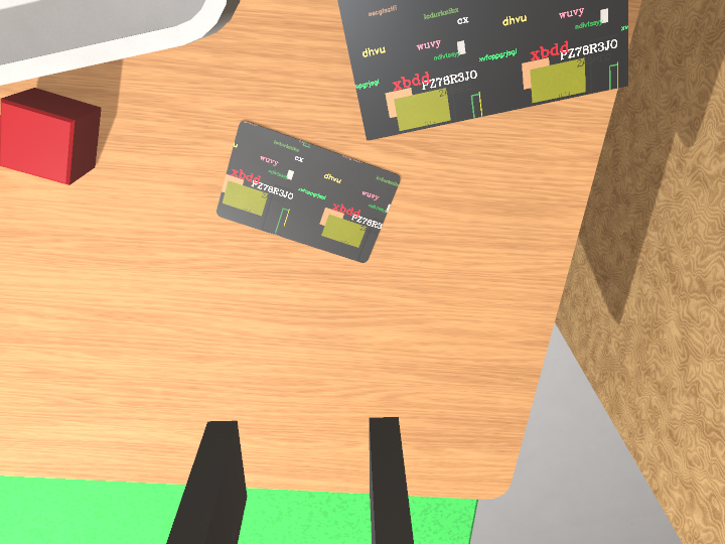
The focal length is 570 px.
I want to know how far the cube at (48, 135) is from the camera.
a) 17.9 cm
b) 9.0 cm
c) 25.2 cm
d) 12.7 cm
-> c) 25.2 cm
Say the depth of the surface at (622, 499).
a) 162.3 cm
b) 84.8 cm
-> a) 162.3 cm
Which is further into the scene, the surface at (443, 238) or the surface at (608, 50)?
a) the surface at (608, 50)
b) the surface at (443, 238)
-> b) the surface at (443, 238)
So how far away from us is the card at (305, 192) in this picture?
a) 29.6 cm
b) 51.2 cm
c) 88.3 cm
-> a) 29.6 cm
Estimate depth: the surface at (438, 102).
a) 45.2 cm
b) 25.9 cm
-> b) 25.9 cm
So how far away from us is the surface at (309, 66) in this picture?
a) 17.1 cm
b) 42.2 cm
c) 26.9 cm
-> c) 26.9 cm
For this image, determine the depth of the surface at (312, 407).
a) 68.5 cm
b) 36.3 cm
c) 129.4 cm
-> b) 36.3 cm
